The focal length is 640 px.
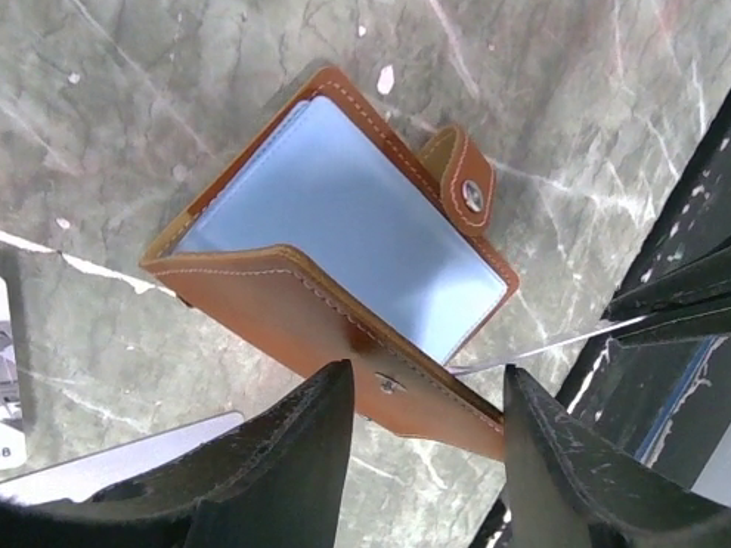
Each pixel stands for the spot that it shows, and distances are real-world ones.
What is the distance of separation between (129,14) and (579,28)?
140 mm

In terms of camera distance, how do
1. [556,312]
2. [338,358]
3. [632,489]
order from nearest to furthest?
1. [632,489]
2. [338,358]
3. [556,312]

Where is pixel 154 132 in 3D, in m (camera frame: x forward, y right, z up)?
(0.178, -0.054, 0.037)

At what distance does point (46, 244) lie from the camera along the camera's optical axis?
6.96 inches

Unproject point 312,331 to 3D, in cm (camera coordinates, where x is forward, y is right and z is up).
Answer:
(15.0, -1.2, -1.3)

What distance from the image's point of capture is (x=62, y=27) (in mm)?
163

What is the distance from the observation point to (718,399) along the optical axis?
30.6cm

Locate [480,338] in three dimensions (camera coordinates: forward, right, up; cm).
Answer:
(24.0, 4.4, -2.5)

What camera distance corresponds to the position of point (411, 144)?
0.673 ft

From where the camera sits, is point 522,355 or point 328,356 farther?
point 522,355

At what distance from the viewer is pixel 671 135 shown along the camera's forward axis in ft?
0.80

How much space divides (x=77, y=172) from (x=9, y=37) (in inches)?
1.28

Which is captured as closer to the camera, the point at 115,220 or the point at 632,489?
the point at 632,489

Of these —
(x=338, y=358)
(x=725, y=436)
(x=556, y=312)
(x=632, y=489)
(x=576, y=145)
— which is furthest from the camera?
(x=725, y=436)

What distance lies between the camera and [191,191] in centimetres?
18.5

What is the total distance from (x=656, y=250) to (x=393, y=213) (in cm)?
13.5

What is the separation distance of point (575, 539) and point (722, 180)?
10.08 inches

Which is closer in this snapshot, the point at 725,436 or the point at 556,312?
the point at 556,312

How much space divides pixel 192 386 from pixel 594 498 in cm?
15.6

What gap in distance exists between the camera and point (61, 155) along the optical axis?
172mm

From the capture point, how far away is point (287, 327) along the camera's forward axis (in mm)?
157

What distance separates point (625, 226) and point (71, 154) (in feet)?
0.64

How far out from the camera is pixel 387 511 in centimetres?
25.1
